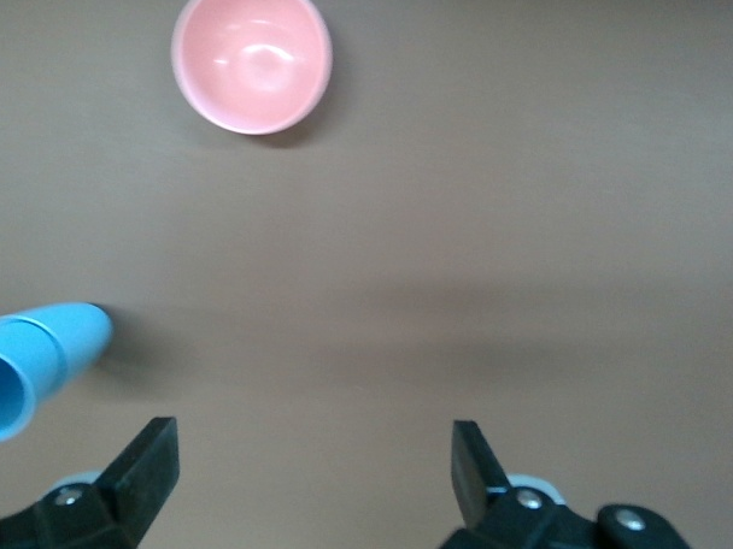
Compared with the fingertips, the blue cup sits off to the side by 23.5 cm to the left.
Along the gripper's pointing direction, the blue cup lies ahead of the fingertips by 19.0 cm.
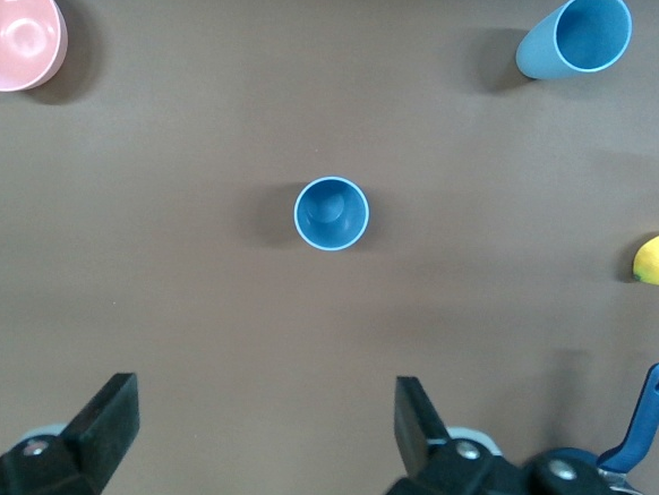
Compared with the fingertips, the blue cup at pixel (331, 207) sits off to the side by 5.5 cm to the right.
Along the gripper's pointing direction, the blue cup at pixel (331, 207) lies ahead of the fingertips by 40.3 cm.
